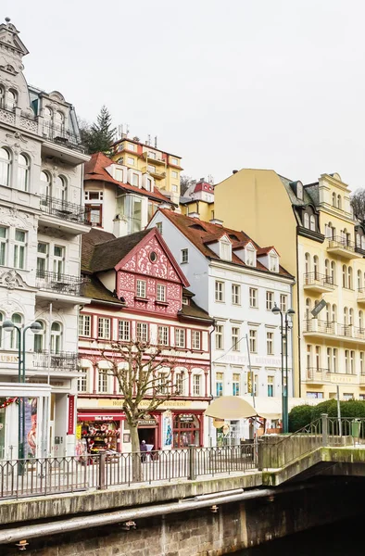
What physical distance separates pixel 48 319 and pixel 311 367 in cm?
2451

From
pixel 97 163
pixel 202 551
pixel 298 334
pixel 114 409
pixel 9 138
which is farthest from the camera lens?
pixel 97 163

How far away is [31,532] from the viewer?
17250 millimetres

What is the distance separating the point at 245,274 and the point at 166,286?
786cm

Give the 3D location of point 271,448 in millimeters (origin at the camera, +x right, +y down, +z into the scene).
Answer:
(3092, 5912, 26484)

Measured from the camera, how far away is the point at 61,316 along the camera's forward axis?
35188 mm

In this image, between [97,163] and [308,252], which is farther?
[97,163]

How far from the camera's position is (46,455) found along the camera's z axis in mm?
22422

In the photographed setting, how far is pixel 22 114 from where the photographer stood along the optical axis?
32.7 meters

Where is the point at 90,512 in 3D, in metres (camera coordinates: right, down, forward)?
(-2.34, 5.96, 19.44)

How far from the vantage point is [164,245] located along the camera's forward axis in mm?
42781

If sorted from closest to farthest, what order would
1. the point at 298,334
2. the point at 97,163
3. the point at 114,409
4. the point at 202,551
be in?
1. the point at 202,551
2. the point at 114,409
3. the point at 298,334
4. the point at 97,163

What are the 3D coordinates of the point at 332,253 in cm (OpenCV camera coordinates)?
(1127, -185, 5766)

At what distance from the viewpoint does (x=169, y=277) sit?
43.1 meters

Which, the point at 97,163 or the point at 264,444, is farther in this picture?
the point at 97,163

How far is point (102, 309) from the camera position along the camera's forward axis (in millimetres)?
38344

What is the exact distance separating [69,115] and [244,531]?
68.9ft

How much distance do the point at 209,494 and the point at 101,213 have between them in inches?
1512

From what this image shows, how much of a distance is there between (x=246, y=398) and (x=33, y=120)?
679 inches

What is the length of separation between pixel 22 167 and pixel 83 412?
11.9 meters

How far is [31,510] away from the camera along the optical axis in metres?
17.8

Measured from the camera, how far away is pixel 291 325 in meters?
52.4

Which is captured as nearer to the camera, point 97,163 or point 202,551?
point 202,551
